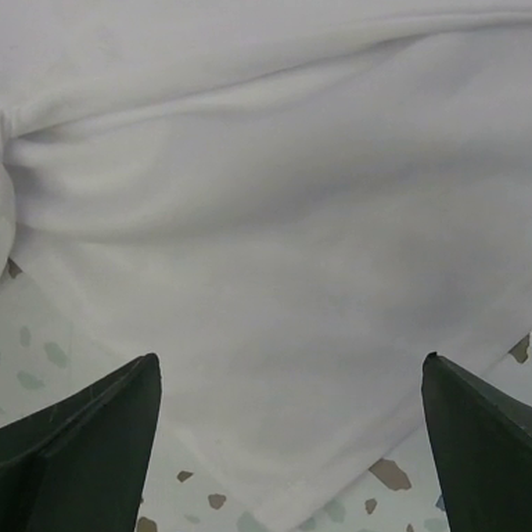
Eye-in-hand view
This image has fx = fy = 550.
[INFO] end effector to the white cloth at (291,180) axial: 9 cm
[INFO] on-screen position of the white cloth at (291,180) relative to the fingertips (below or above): above
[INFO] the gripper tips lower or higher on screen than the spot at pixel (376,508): higher
